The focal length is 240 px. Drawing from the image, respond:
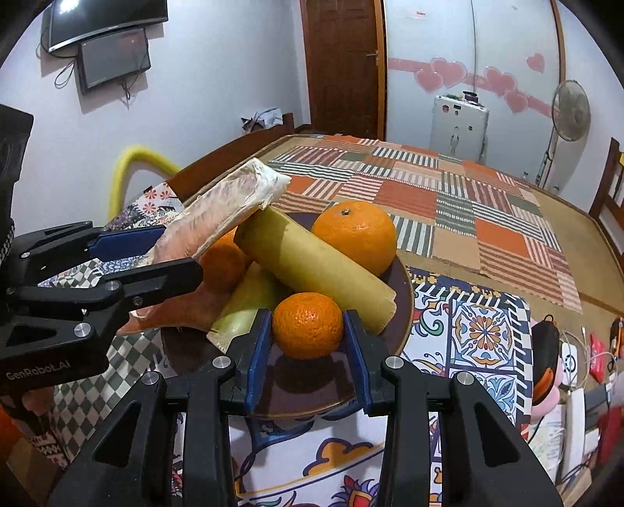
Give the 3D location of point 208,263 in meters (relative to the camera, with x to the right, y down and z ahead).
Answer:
(-0.067, 0.003, 0.159)

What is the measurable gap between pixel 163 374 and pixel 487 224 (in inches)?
30.13

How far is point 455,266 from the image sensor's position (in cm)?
44.3

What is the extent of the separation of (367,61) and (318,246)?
8.406ft

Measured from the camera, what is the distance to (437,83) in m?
1.221

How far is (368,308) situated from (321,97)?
2756 millimetres

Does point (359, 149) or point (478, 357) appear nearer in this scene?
point (478, 357)

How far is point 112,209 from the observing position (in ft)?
3.093

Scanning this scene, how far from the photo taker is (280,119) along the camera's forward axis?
1683mm

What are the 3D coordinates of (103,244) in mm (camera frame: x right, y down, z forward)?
(-123, -9, 110)

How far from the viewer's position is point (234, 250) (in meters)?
0.165

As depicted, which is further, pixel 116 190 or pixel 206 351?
pixel 116 190

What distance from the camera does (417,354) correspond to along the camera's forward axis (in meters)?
0.149

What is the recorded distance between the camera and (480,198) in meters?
0.640

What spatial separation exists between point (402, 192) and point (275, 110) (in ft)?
4.908

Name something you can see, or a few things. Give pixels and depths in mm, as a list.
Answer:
- dark brown plate (402,312): 150 mm

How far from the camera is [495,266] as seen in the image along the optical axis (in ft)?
1.403

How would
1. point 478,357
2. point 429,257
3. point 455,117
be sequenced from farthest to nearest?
point 455,117
point 429,257
point 478,357
